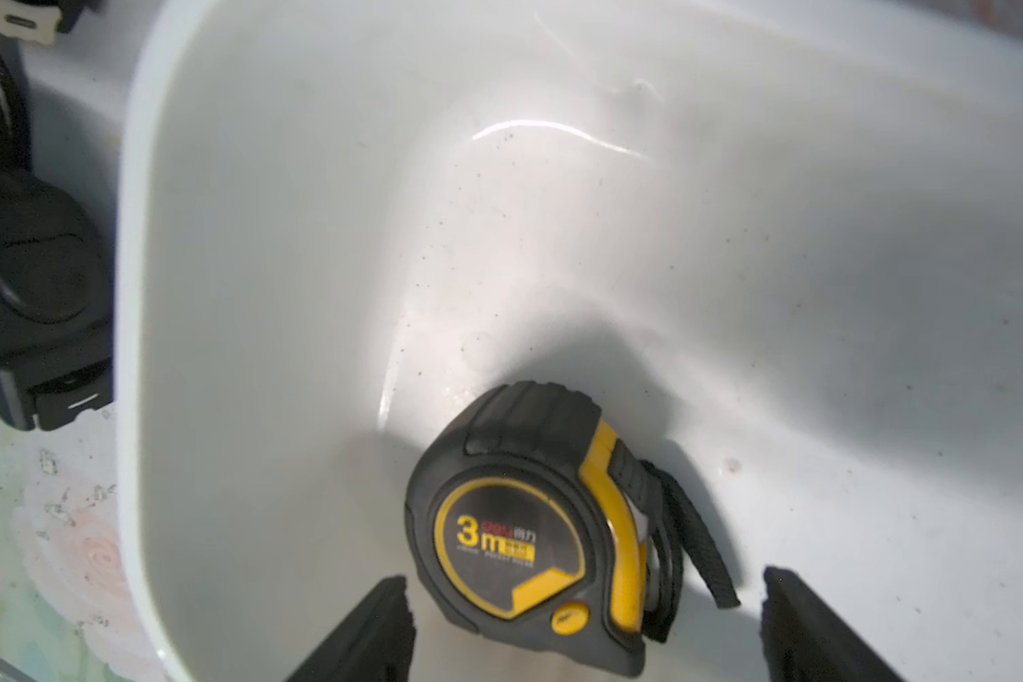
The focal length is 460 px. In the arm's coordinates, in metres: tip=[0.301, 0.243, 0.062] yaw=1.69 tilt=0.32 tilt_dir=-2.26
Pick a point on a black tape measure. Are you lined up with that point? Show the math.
Black tape measure: at (551, 529)
Going straight down, the gripper lands at: (584, 549)
Offset right in the picture: about -0.008 m
Offset up in the picture: about 0.003 m
Picture right, in the arm's axes = (cos(yaw), sin(yaw)) = (cos(1.69), sin(1.69)) = (-0.119, 0.993)
Picture up, in the arm's axes = (-sin(yaw), cos(yaw)) = (-0.993, -0.119)
Move = offset right * picture right + offset up * picture up = -0.008 * (-0.119, 0.993) + 0.003 * (-0.993, -0.119) = (-0.002, -0.008) m
Target = tip + move = (0.301, 0.243) + (-0.002, -0.008) = (0.299, 0.235) m
Length of the move = sqrt((-0.002)^2 + (-0.008)^2) = 0.008 m
Lined up (within 0.02 m)? 0.008 < 0.02, so yes
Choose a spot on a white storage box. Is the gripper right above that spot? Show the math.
White storage box: at (520, 140)
Going straight down, the gripper lands at: (584, 549)
Offset right in the picture: about -0.024 m
Offset up in the picture: about 0.086 m
Picture right, in the arm's axes = (cos(yaw), sin(yaw)) = (cos(1.69), sin(1.69)) = (-0.119, 0.993)
Picture up, in the arm's axes = (-sin(yaw), cos(yaw)) = (-0.993, -0.119)
Move = offset right * picture right + offset up * picture up = -0.024 * (-0.119, 0.993) + 0.086 * (-0.993, -0.119) = (-0.083, -0.034) m
Target = tip + move = (0.301, 0.243) + (-0.083, -0.034) = (0.218, 0.209) m
Length of the move = sqrt((-0.083)^2 + (-0.034)^2) = 0.090 m
Lined up (within 0.02 m)? 0.090 >= 0.02, so no
